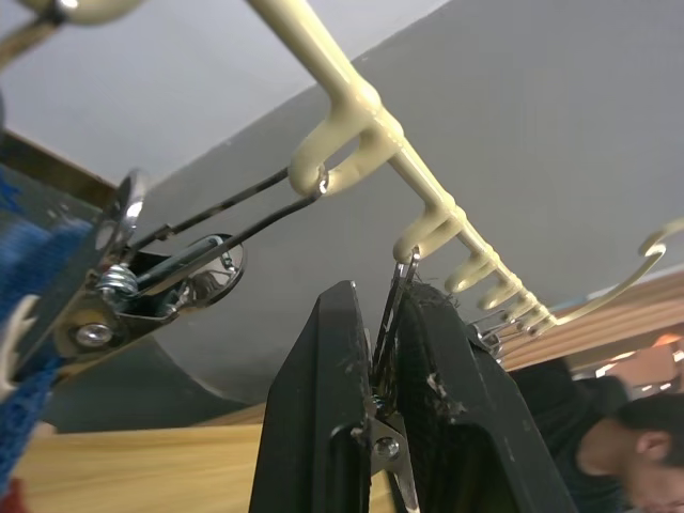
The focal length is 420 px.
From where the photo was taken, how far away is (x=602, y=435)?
2.856ft

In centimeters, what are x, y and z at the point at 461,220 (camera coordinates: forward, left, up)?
(11.8, -3.5, 0.9)

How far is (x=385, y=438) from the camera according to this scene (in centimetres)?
8.2

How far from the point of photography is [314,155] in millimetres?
92

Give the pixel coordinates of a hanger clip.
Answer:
(392, 322)

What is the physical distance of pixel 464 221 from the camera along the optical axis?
0.119 metres

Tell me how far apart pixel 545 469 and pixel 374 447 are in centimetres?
3.5

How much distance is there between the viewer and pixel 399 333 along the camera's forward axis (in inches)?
3.28

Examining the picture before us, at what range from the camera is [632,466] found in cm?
84.2

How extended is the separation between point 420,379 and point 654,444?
1060 millimetres

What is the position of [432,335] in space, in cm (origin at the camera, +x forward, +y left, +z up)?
(7.2, -1.7, -1.4)

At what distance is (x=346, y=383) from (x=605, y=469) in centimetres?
107.6

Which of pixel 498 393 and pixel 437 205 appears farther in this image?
pixel 437 205

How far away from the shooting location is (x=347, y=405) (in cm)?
6.0

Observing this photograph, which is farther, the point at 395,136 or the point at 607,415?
the point at 607,415

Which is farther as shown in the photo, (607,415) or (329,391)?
(607,415)

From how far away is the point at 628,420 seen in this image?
85.7cm
